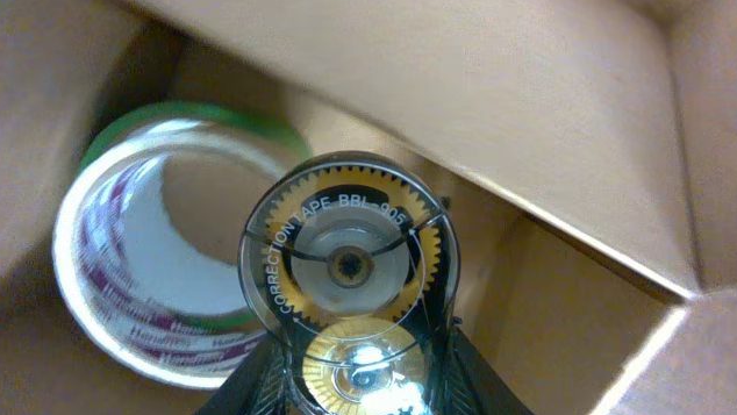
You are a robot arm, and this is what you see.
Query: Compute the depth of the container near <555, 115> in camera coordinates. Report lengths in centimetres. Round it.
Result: Along the camera's viewing axis, the container near <555, 115> is 11 cm out.
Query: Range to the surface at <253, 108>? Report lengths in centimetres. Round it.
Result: Relative to the camera, the surface at <253, 108> sits at a depth of 18 cm.
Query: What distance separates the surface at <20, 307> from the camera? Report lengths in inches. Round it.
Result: From the lens, the surface at <20, 307> is about 6 in away.
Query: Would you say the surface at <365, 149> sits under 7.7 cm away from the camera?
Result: no
